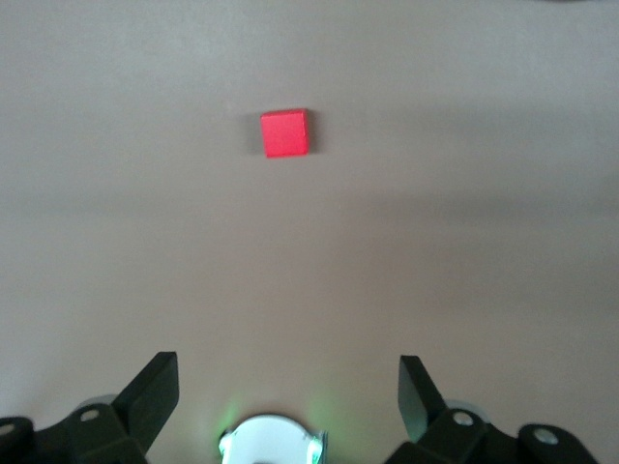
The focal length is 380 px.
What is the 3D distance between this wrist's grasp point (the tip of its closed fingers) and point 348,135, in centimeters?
36.8

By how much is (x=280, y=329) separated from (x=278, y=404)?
163 mm

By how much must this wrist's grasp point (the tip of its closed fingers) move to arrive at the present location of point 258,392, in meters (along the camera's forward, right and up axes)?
(0.486, -0.083, -0.211)

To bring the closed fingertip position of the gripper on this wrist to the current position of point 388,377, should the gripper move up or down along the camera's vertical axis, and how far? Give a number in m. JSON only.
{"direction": "down", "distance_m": 0.173}

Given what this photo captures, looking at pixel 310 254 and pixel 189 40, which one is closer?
pixel 189 40

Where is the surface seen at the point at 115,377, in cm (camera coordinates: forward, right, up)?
(65.3, -34.6, -24.8)

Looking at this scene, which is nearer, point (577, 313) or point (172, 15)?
point (172, 15)

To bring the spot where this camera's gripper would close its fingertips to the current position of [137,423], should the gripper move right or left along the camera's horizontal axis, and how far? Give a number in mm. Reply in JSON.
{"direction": "left", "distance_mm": 45}

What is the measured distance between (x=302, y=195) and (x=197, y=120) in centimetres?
16.5

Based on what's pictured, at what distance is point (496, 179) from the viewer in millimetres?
486

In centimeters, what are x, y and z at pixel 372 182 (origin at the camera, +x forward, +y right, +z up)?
(49.6, 8.0, 7.1)

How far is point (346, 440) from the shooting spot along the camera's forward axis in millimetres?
684

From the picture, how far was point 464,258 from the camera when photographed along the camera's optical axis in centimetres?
53.1

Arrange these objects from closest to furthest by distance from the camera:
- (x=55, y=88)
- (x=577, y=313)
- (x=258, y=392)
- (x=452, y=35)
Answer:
1. (x=452, y=35)
2. (x=55, y=88)
3. (x=577, y=313)
4. (x=258, y=392)

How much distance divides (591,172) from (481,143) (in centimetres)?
14.9

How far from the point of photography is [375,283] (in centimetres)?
55.4

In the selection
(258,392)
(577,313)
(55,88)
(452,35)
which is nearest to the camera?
(452,35)

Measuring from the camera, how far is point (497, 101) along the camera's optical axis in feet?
1.48

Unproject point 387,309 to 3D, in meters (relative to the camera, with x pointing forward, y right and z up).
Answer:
(0.570, 0.114, -0.112)

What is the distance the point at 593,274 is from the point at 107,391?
0.81m

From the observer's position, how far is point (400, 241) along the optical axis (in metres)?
0.53

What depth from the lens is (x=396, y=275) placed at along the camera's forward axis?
0.55 metres

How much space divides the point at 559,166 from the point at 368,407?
1.566 feet

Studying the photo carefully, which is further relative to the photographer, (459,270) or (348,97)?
(459,270)

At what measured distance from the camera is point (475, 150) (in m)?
0.47

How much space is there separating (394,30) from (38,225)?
1.822ft

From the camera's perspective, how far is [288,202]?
513 mm
